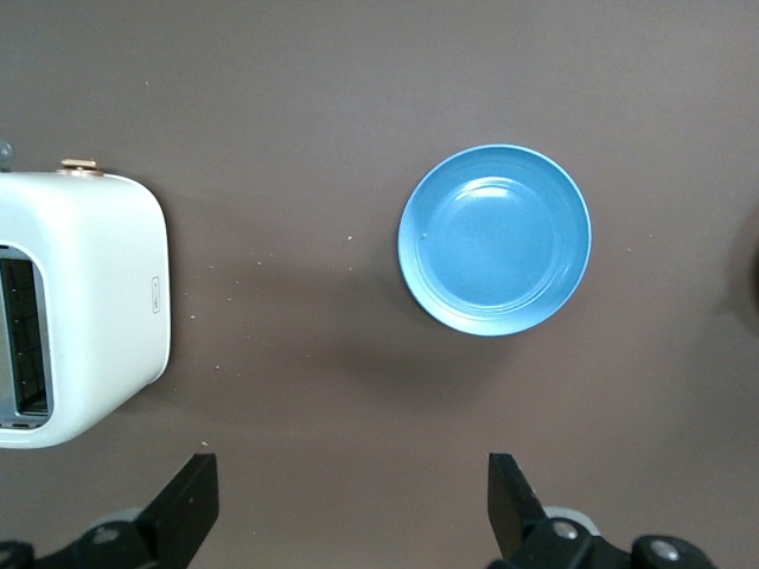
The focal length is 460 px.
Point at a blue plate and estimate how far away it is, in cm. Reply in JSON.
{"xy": [495, 237], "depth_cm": 48.8}
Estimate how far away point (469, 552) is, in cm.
57.9
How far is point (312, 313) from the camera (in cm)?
51.4
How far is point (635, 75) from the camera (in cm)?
45.9
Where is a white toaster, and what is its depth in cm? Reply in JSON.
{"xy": [83, 298], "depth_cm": 35.7}
